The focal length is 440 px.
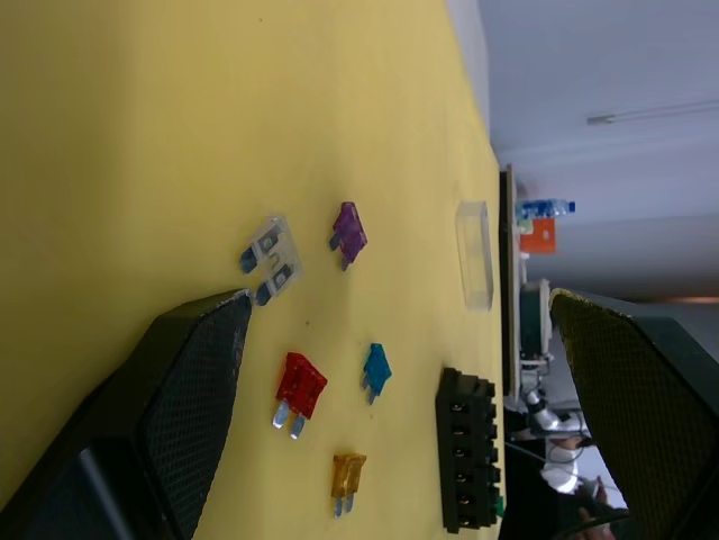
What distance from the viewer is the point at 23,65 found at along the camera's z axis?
0.211ft

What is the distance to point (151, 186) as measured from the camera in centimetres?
8.4

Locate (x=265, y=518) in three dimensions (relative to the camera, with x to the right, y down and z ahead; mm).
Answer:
(-24, 63, 110)

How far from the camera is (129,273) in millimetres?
78

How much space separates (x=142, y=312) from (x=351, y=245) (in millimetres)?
89

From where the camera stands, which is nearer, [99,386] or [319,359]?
[99,386]

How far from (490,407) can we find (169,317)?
24.7 cm

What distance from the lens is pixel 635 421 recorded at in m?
0.069

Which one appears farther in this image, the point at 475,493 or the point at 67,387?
the point at 475,493

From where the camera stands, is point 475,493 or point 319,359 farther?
point 475,493

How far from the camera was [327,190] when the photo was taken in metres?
0.153

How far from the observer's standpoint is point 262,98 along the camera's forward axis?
0.118 m

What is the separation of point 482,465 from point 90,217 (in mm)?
273

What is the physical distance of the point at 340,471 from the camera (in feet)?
0.479

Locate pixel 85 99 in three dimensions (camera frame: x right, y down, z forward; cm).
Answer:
(-4.6, -2.8, 7.3)

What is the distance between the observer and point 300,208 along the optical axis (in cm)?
13.5

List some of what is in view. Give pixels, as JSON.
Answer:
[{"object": "clear cover", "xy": [474, 254]}, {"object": "green fuse", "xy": [497, 507]}]
